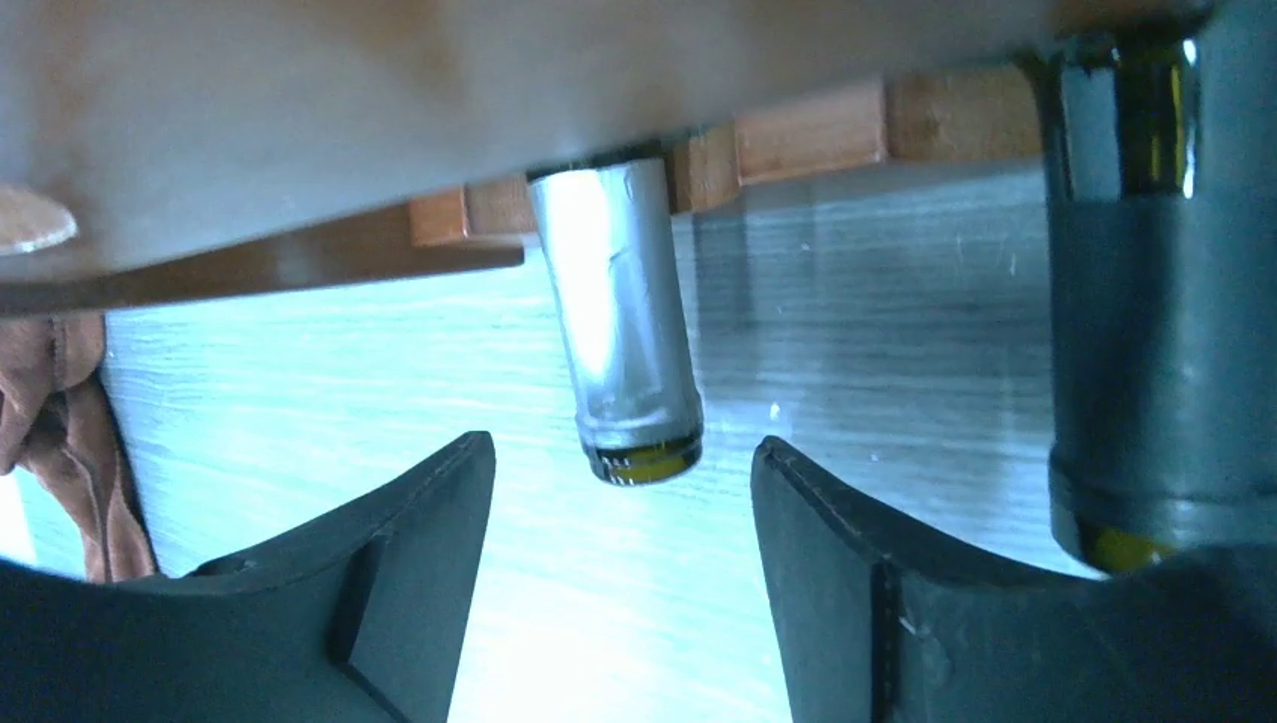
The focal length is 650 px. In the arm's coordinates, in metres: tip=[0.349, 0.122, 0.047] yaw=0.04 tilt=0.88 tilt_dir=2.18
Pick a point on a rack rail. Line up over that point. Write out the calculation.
Rack rail: at (798, 136)
Spot straight below the gripper: (617, 448)
Offset right in the image ≈ 0.044 m
Offset up in the image ≈ 0.062 m
Image right, in the arm's axes = (cos(yaw), sin(yaw)) = (cos(0.04), sin(0.04)) = (0.999, 0.040)
Image up, in the arm's axes = (-sin(yaw), cos(yaw)) = (-0.040, 0.999)
Move = offset right × image right + offset up × image up = 0.044 × (0.999, 0.040) + 0.062 × (-0.040, 0.999) = (0.041, 0.064) m
Target = tip + move = (0.349, 0.122) + (0.041, 0.064) = (0.390, 0.186) m
Distance to move = √(0.041² + 0.064²) = 0.076 m
Lined up before the move (within 0.02 m)? 0.076 ≥ 0.02, so no
